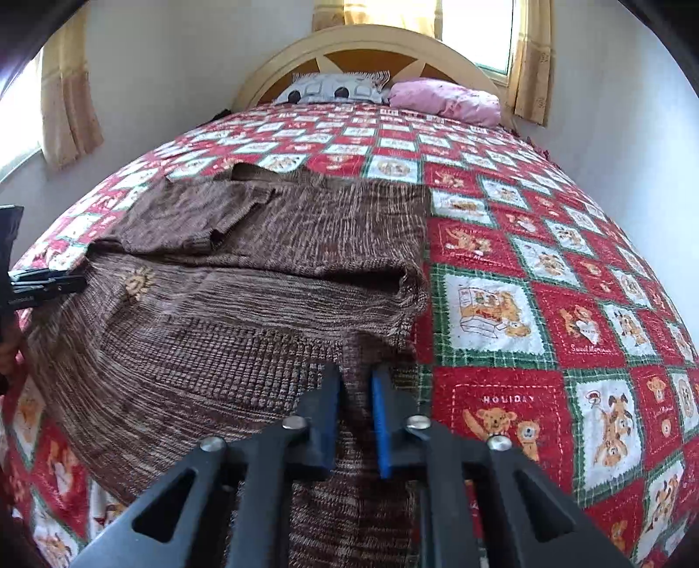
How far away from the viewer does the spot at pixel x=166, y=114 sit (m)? The camera is 1.211 m from the spot at pixel x=166, y=114.
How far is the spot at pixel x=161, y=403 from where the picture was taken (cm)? The spot at pixel x=161, y=403 sits about 11.6 cm away.
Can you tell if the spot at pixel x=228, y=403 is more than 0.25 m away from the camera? no
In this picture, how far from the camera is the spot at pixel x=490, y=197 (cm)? 34.6 cm.
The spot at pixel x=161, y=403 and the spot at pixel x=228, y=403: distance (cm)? Straight line: 4.7 cm.
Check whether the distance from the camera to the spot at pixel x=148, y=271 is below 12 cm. no
